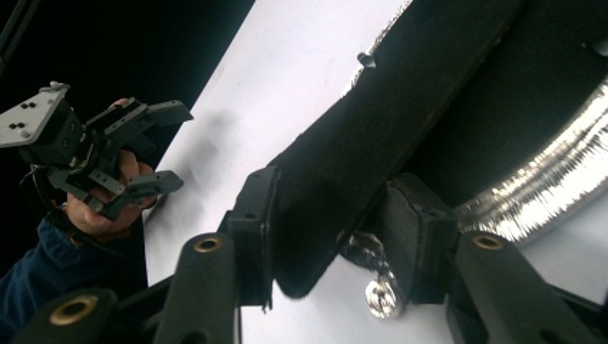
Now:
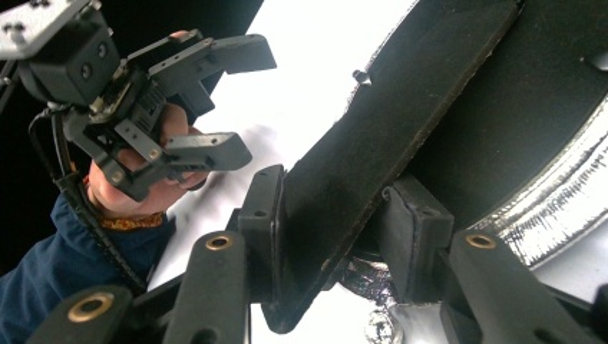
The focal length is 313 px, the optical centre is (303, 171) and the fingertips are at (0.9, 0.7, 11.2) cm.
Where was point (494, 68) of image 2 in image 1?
[500, 53]
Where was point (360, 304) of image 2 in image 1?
[363, 275]
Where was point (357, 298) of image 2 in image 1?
[360, 269]
